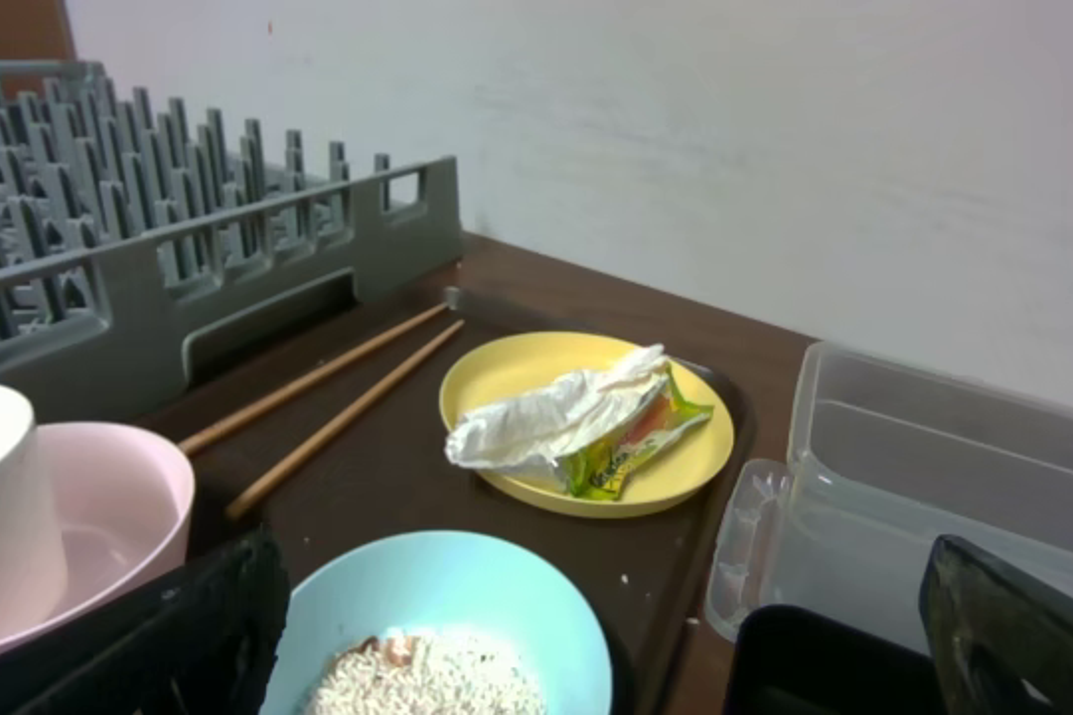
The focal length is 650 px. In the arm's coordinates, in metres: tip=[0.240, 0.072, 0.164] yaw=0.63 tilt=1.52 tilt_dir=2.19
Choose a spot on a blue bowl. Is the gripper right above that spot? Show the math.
Blue bowl: at (436, 578)
Spot straight below the gripper: below the image
Error right in the image ≈ -0.052 m
Error up in the image ≈ 0.127 m
Image right, in the arm's axes = (cos(yaw), sin(yaw)) = (cos(0.63), sin(0.63)) = (0.808, 0.589)
Image up, in the arm's axes = (-sin(yaw), cos(yaw)) = (-0.589, 0.808)
Move = error right × image right + error up × image up = -0.052 × (0.808, 0.589) + 0.127 × (-0.589, 0.808) = (-0.117, 0.072) m
Goal = tip + move = (0.240, 0.072) + (-0.117, 0.072) = (0.123, 0.144) m
Length of the move = √((-0.117)² + 0.072²) = 0.137 m
Lined up (within 0.02 m)? 0.137 ≥ 0.02, so no
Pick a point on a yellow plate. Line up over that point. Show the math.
Yellow plate: at (515, 364)
Spot straight below the gripper: below the image
Error right in the image ≈ -0.042 m
Error up in the image ≈ 0.333 m
Image right, in the arm's axes = (cos(yaw), sin(yaw)) = (cos(0.63), sin(0.63)) = (0.808, 0.589)
Image up, in the arm's axes = (-sin(yaw), cos(yaw)) = (-0.589, 0.808)
Move = error right × image right + error up × image up = -0.042 × (0.808, 0.589) + 0.333 × (-0.589, 0.808) = (-0.230, 0.244) m
Goal = tip + move = (0.240, 0.072) + (-0.230, 0.244) = (0.010, 0.316) m
Length of the move = √((-0.230)² + 0.244²) = 0.335 m
Already lined up (within 0.02 m)? 0.335 ≥ 0.02, so no
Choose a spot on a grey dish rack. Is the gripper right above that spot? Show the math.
Grey dish rack: at (157, 247)
Spot straight below the gripper: below the image
Error right in the image ≈ -0.239 m
Error up in the image ≈ 0.275 m
Image right, in the arm's axes = (cos(yaw), sin(yaw)) = (cos(0.63), sin(0.63)) = (0.808, 0.589)
Image up, in the arm's axes = (-sin(yaw), cos(yaw)) = (-0.589, 0.808)
Move = error right × image right + error up × image up = -0.239 × (0.808, 0.589) + 0.275 × (-0.589, 0.808) = (-0.355, 0.081) m
Goal = tip + move = (0.240, 0.072) + (-0.355, 0.081) = (-0.115, 0.153) m
Length of the move = √((-0.355)² + 0.081²) = 0.364 m
Lined up (within 0.02 m)? 0.364 ≥ 0.02, so no
